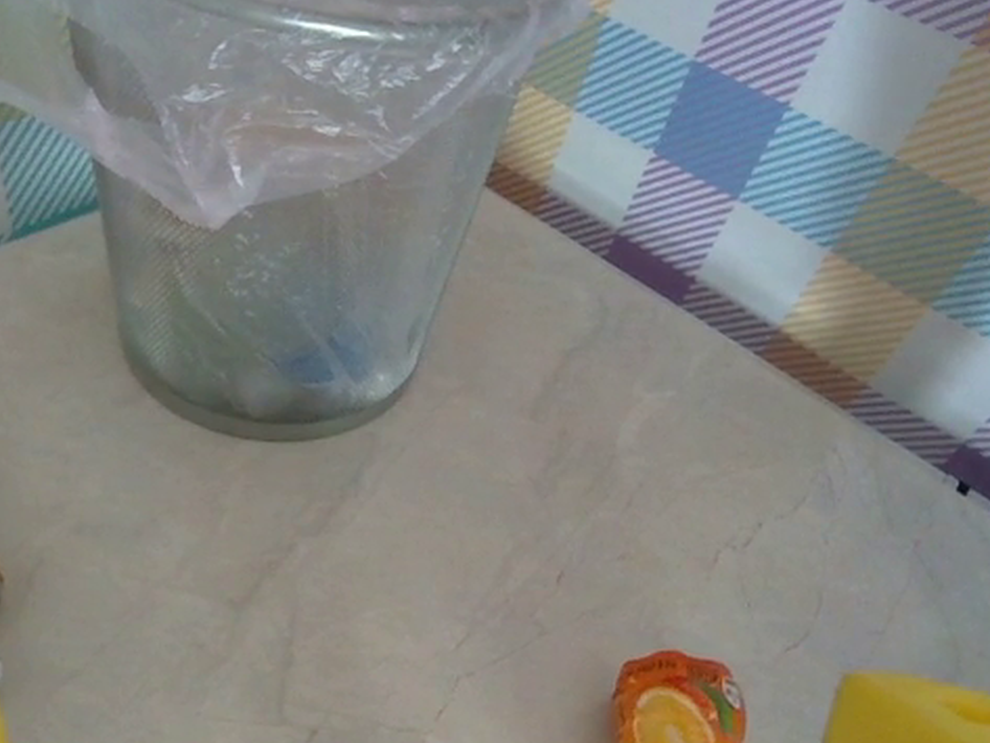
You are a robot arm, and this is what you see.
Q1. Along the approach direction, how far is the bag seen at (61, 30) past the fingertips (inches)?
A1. To be level with the bag seen at (61, 30), the gripper must still advance 11.9 in.

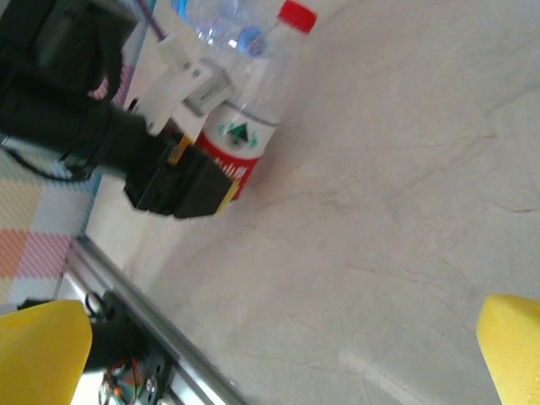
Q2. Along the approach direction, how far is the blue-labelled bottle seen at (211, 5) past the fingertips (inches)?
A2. To be level with the blue-labelled bottle seen at (211, 5), the gripper must still advance 17.1 in.

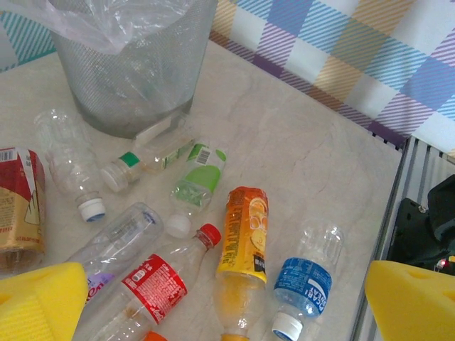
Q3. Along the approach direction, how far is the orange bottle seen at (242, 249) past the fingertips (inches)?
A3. To be level with the orange bottle seen at (242, 249), the gripper must still advance 7.7 in.

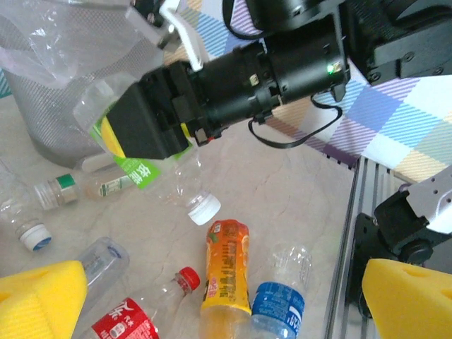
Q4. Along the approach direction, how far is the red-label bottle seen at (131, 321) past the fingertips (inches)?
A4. To be level with the red-label bottle seen at (131, 321), the gripper must still advance 4.7 in.

